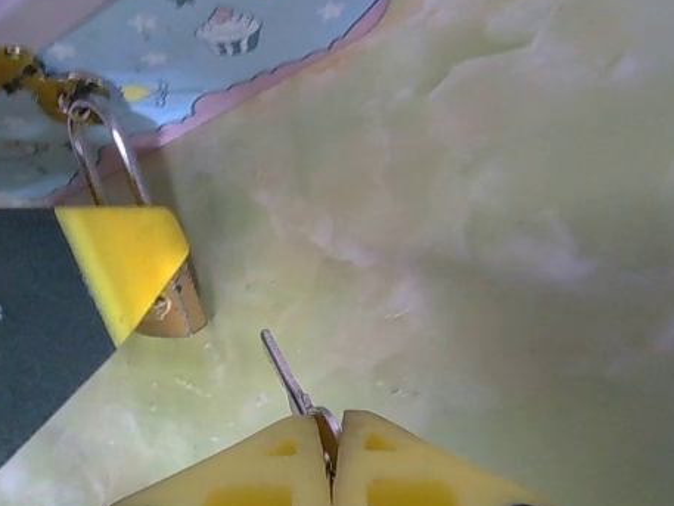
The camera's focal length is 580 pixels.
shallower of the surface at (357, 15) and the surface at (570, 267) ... surface at (570, 267)
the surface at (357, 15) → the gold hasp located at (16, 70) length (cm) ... 9
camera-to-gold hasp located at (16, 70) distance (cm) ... 14
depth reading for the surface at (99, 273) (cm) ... 14
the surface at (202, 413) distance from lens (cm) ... 17
